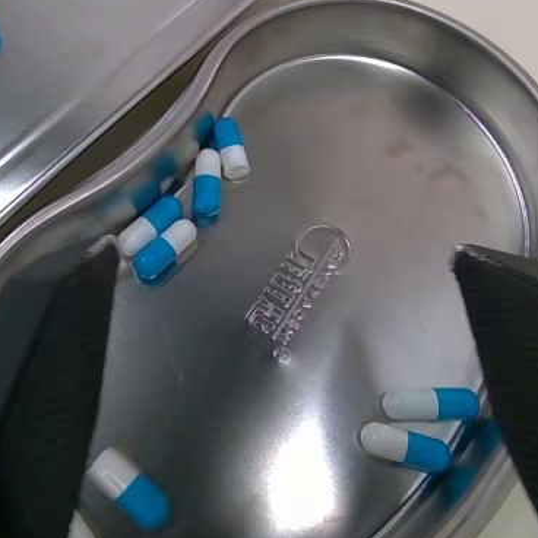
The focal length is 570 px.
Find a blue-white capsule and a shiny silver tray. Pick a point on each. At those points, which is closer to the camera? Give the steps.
Blue-white capsule: at (113, 472), depth ~ 13.0 cm
Shiny silver tray: at (401, 142), depth ~ 17.6 cm
Depths: 13.0 < 17.6
Closer: blue-white capsule
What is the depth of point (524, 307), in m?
0.08
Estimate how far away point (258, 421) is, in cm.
13.9
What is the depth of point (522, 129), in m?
0.17
